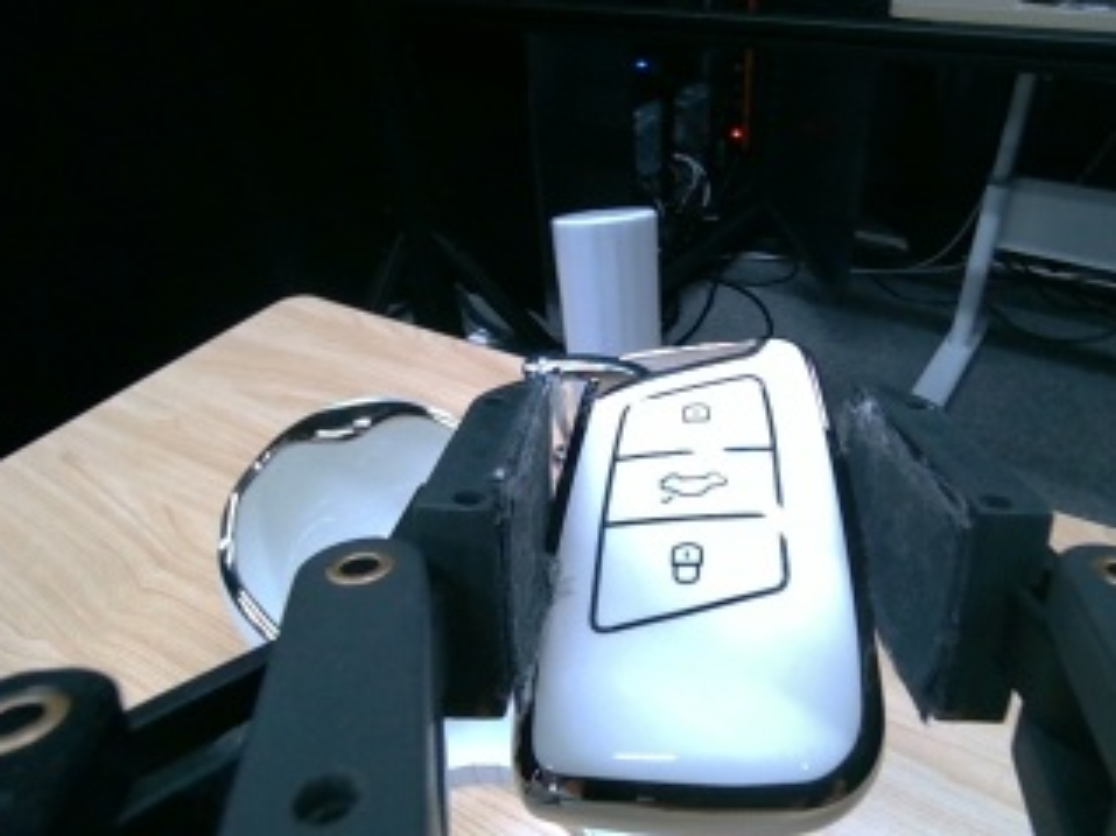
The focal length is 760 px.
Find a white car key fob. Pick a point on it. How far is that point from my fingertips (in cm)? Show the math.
Where the fingertips would meet: at (695, 460), depth ≈ 11.2 cm
White car key fob: at (701, 722), depth ≈ 8.0 cm
Ahead = object depth − fingertip depth = 8.0 − 11.2 = -3.2 cm
Right of the fingertips ≈ -0.2 cm
Down from the fingertips ≈ 2.6 cm
Total distance = √(ahead² + right² + down²) = √((-3.2)² + (-0.2)² + 2.6²) = 4.1 cm
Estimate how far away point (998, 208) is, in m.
1.445
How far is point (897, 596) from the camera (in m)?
0.089
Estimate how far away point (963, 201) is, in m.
1.855
